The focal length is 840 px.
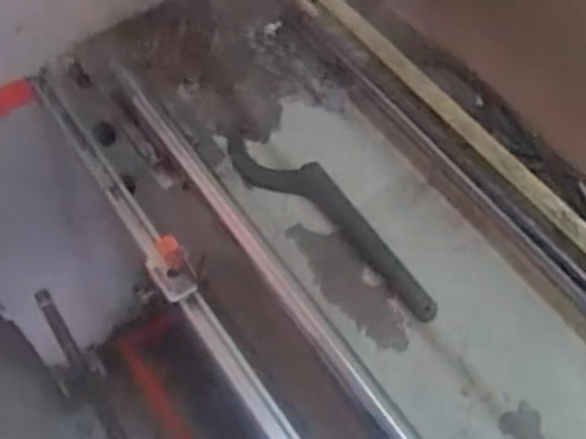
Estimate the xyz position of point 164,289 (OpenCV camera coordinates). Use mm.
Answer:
(-134, 72, 875)

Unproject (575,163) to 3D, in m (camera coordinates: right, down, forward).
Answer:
(0.526, -0.104, 1.539)

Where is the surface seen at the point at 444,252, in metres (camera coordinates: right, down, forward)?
(0.162, 0.035, 0.886)

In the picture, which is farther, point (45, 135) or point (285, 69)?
point (45, 135)

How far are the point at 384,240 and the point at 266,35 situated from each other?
0.34 m

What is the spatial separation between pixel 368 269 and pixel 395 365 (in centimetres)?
11.6

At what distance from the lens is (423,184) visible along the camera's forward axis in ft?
3.07

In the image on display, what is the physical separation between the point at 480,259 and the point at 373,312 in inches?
5.22

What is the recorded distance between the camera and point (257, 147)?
980mm

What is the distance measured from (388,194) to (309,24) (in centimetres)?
26.5

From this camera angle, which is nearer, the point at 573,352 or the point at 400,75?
the point at 573,352

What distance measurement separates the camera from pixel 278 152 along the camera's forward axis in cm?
97.7

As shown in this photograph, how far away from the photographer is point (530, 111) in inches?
60.55

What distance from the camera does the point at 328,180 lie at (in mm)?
951

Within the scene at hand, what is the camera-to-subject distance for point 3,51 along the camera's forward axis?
3.544 ft

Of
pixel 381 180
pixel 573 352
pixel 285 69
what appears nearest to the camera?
pixel 573 352

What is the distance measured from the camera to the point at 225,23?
1112 millimetres

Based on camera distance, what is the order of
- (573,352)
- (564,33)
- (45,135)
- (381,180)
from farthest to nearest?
(564,33), (45,135), (381,180), (573,352)

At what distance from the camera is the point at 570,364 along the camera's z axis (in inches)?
31.79

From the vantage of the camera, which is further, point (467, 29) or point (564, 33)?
point (467, 29)

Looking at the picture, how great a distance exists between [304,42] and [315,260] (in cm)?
31.3

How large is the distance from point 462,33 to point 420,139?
2.002ft

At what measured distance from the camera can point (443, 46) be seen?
5.162 feet
